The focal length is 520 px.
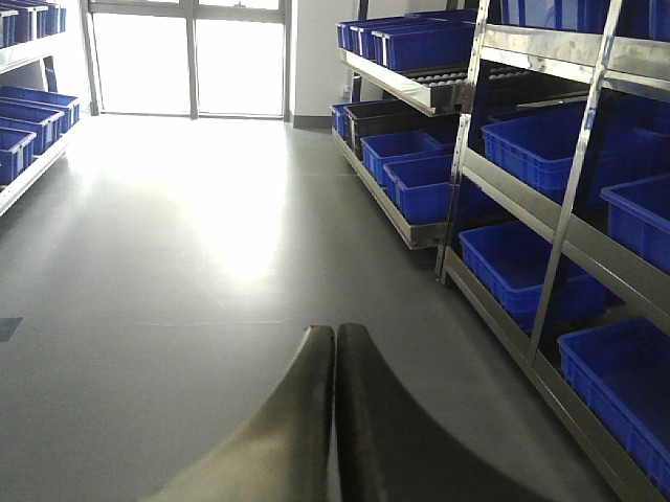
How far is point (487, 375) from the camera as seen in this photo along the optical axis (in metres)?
1.576

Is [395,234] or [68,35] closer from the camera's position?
[395,234]

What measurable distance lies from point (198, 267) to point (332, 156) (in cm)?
179.9

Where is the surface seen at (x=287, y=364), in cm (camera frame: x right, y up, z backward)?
(-14.4, -39.9, -158.7)

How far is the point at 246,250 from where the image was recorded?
7.535 ft

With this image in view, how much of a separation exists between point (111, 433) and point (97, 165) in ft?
7.882

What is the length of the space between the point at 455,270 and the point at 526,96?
2.233 ft

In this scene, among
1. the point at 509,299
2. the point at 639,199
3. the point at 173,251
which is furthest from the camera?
the point at 173,251

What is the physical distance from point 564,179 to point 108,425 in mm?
1328

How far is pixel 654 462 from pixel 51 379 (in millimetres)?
1492

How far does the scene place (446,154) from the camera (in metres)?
2.480

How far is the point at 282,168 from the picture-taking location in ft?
11.136

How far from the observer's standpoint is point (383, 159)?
241.8cm

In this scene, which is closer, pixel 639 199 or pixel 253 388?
pixel 639 199

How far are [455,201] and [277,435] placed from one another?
6.337ft

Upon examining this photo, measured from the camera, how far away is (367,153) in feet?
8.661

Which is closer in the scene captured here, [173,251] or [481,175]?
[481,175]

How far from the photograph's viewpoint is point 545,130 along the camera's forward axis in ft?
5.622

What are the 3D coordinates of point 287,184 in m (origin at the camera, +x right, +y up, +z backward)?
(-0.284, 0.298, -3.118)

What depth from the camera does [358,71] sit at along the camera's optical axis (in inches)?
114.48

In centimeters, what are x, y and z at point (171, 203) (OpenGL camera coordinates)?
(-86.8, 16.3, -277.0)

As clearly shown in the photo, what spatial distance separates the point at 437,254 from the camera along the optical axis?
208.4 cm

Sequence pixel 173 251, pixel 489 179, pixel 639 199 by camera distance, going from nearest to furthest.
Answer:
pixel 639 199
pixel 489 179
pixel 173 251
